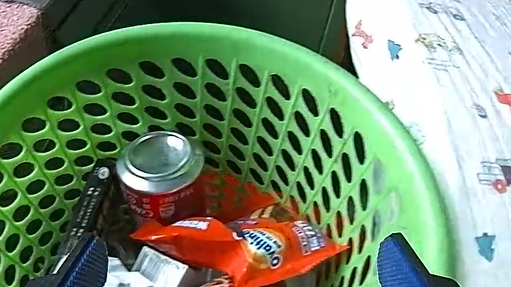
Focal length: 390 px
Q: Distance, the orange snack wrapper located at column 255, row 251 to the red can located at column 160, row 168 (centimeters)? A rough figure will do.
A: about 9cm
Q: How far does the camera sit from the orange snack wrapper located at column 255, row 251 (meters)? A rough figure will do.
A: about 0.24m
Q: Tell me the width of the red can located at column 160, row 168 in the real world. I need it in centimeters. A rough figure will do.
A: about 6cm
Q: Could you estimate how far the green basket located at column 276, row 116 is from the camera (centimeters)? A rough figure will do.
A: about 28cm
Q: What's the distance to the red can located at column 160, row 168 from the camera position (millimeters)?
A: about 268mm
